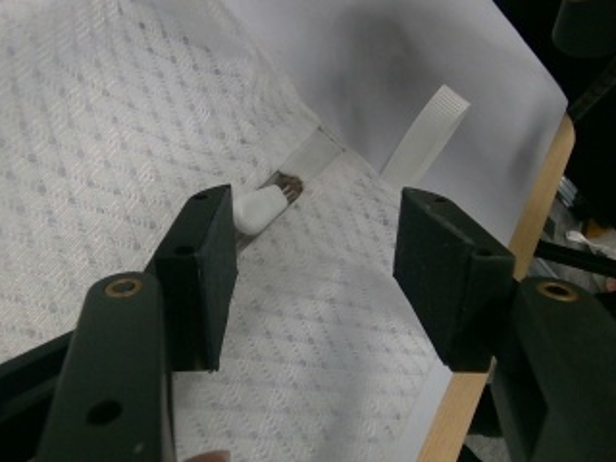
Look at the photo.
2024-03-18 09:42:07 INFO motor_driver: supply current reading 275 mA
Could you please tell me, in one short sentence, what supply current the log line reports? The log line reports a supply current of 275 mA.
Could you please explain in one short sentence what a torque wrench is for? A torque wrench tightens a bolt or nut to a chosen torque.
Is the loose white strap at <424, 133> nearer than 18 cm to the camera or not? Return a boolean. true
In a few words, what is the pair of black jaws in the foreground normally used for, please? Gripping and holding objects
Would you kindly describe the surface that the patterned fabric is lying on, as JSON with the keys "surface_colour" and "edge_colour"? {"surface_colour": "white", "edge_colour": "light wood brown"}
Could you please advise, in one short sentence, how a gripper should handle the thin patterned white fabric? Pinch it gently and lift it slowly so that it doesn't snag or tear.
